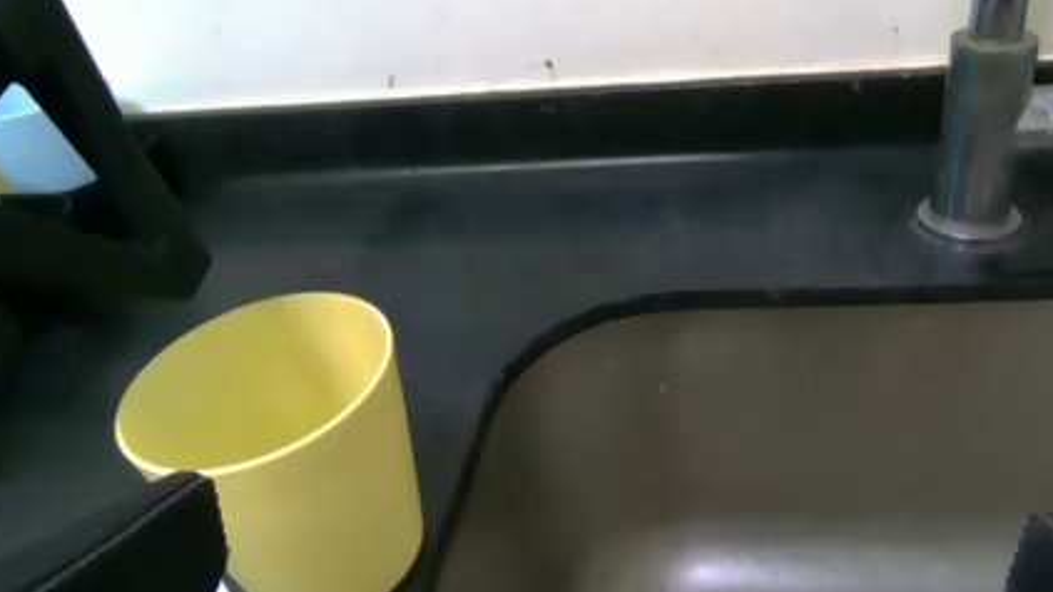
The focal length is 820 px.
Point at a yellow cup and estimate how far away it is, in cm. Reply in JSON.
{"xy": [262, 406], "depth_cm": 26.2}
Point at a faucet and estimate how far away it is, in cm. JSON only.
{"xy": [1004, 120], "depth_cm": 35.6}
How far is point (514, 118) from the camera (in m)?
0.480
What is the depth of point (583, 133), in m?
0.479
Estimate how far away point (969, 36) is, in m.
0.357
